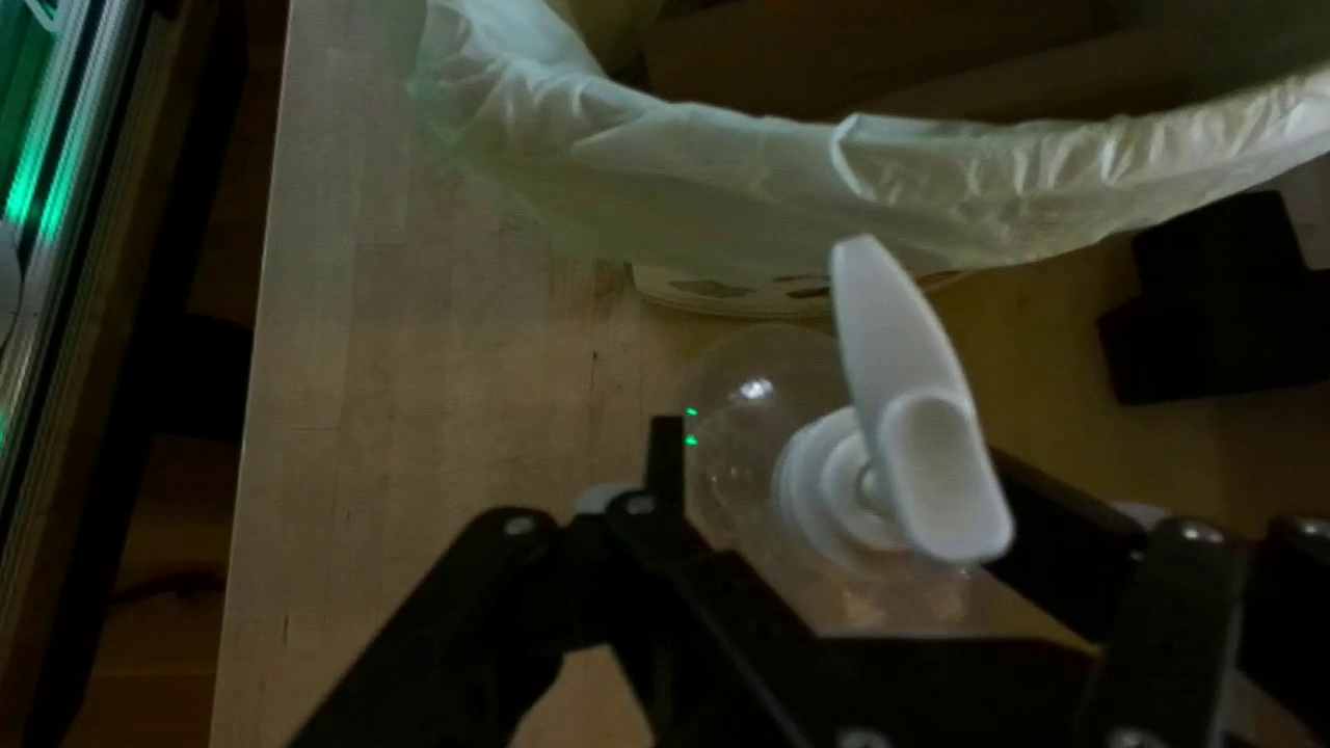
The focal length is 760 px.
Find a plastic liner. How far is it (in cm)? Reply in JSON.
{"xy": [727, 178], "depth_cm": 16.3}
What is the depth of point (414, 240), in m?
0.37
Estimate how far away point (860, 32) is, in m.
0.29
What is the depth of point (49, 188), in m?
0.45
